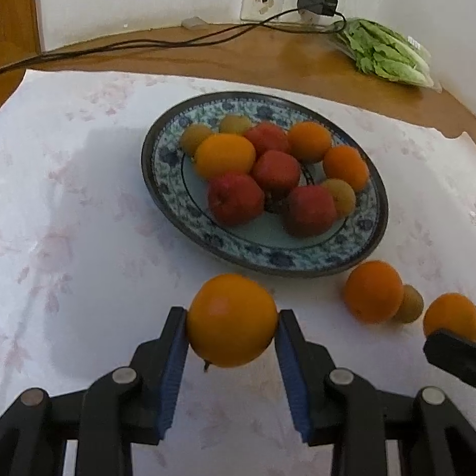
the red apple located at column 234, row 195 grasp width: 0.030 meters
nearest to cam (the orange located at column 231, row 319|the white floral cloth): the orange
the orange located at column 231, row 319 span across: 0.032 meters
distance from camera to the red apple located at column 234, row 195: 0.167 meters
